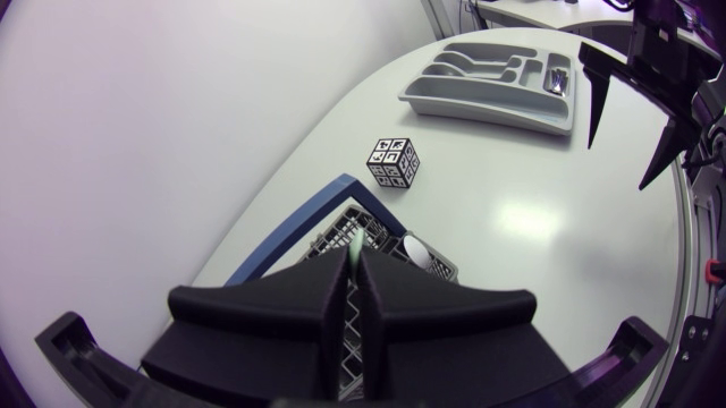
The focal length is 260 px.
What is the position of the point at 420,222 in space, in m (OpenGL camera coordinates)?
(0.101, -0.056, -0.372)

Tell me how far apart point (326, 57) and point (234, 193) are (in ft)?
1.62

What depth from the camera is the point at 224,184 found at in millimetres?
603

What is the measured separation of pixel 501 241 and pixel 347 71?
2.385 ft

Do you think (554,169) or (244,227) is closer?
(554,169)

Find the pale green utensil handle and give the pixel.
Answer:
[357, 240]

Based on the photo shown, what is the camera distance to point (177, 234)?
528 mm

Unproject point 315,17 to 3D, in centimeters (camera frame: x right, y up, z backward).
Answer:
(-11.3, 52.1, -67.4)

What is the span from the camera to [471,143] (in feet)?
1.37

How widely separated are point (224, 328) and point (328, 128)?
0.69 m

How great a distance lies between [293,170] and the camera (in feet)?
2.12

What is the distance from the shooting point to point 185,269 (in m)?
0.55

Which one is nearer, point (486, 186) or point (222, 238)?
point (486, 186)

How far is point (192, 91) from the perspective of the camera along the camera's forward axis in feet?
1.61

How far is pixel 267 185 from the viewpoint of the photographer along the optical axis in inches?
26.15

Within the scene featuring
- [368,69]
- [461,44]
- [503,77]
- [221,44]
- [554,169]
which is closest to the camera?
[554,169]

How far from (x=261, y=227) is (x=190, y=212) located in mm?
198

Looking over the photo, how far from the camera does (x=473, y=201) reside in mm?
347
